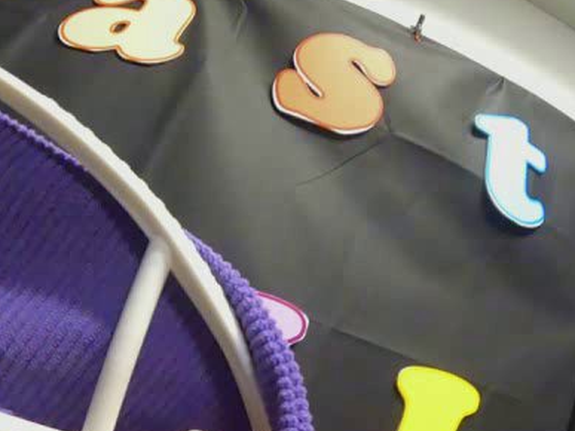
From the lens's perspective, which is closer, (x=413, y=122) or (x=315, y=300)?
(x=315, y=300)

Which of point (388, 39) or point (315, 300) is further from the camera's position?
point (388, 39)

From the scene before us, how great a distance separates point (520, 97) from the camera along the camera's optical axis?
1.006m

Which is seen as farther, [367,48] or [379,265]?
[367,48]

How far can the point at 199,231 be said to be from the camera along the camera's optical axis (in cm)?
64.0

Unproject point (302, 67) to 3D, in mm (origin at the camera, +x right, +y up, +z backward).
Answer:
(27, 300, -809)

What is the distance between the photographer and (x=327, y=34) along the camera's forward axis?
870 mm

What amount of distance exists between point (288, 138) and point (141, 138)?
224 millimetres

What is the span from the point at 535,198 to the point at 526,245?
0.425 feet

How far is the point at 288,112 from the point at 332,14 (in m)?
0.335

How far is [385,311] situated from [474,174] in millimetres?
358

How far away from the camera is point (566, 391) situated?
0.737 metres

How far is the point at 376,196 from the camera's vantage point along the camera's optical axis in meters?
0.749

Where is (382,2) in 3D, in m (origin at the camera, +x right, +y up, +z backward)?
(0.316, 0.837, -1.453)

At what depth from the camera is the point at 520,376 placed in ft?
2.345

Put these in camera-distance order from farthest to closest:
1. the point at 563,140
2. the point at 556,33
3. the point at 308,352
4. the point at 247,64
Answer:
the point at 556,33 > the point at 563,140 > the point at 247,64 > the point at 308,352

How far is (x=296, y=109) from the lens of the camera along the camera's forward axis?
0.767m

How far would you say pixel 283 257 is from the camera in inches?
26.06

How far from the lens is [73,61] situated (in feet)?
2.257

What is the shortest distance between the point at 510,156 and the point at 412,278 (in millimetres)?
400

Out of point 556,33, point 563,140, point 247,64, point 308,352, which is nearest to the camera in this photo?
point 308,352

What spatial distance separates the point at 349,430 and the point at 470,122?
2.250ft

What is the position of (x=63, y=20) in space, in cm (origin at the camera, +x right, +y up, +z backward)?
(-38.3, 41.7, -71.8)
